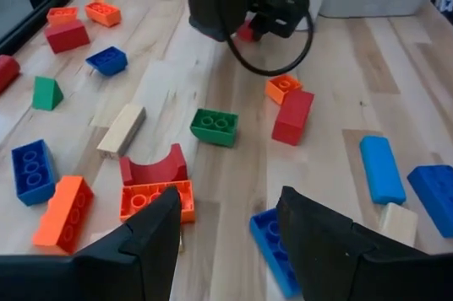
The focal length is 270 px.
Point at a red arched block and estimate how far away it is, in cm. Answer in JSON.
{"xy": [167, 171], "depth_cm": 26.8}
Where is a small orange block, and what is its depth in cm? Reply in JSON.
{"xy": [283, 83], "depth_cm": 34.4}
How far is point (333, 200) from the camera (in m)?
0.260
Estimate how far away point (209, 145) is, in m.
0.307
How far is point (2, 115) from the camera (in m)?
0.345
